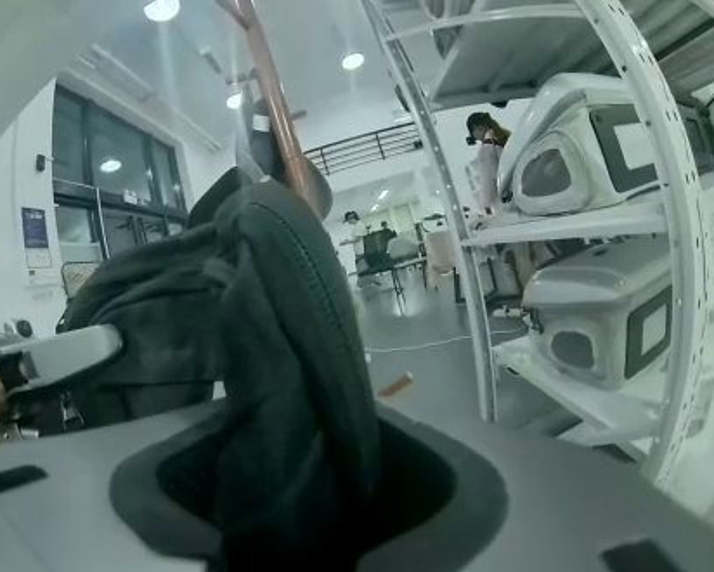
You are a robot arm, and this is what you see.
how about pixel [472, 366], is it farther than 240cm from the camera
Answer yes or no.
No.

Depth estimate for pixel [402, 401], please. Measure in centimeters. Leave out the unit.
129.5

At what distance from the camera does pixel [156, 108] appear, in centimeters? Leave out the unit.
351.6

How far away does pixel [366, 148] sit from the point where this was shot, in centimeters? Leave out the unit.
551.0

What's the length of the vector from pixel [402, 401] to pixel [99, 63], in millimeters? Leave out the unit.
5734

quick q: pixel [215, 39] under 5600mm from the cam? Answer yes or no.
Yes.

